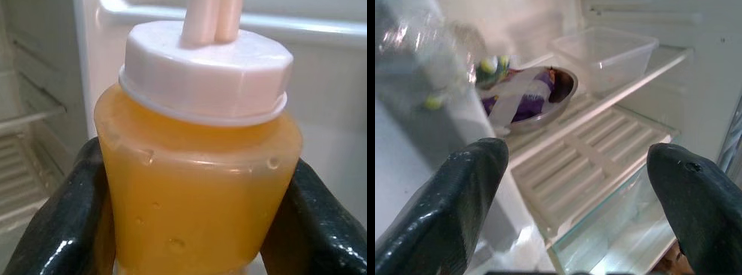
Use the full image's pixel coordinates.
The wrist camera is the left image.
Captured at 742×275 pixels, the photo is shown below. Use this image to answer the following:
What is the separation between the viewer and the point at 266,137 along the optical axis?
0.063m

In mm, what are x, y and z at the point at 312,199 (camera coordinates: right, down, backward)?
(27, 13, -65)

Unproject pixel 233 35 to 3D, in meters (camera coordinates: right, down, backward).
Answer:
(0.011, -0.022, -0.064)

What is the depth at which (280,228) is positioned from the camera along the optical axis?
73mm

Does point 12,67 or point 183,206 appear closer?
point 183,206

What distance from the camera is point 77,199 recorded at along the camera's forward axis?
59mm

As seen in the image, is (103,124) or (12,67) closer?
(103,124)

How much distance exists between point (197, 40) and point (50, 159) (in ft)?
1.904

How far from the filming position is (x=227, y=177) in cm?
5.7

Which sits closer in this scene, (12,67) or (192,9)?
(192,9)

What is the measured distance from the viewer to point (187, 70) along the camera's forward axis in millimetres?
54

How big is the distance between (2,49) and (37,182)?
11.17 inches

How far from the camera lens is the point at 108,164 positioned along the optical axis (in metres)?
0.062

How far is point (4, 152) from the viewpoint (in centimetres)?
58.0

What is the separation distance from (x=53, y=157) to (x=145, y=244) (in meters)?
0.544

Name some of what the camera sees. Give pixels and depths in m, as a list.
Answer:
- bottle (197,175): 0.056 m

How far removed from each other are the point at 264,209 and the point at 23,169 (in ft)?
1.895

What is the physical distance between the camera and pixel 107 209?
0.213 feet
